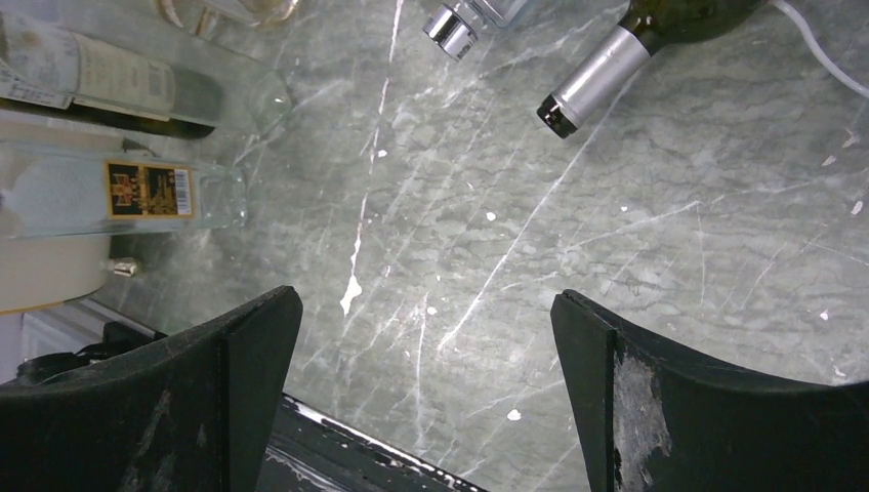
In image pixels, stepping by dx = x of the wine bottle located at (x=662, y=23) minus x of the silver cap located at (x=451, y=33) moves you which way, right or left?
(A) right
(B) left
A
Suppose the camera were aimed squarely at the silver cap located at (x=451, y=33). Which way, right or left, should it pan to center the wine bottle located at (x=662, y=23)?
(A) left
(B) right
B
